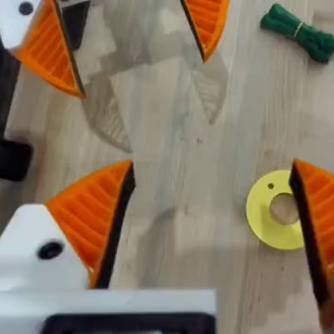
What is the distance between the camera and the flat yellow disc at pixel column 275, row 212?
38 centimeters.

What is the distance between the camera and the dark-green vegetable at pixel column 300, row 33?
39 centimeters.

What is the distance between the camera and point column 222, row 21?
25 centimeters.

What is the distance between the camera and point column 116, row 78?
43 centimeters.

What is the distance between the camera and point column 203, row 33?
26 centimeters.

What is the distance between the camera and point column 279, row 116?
40 centimeters.

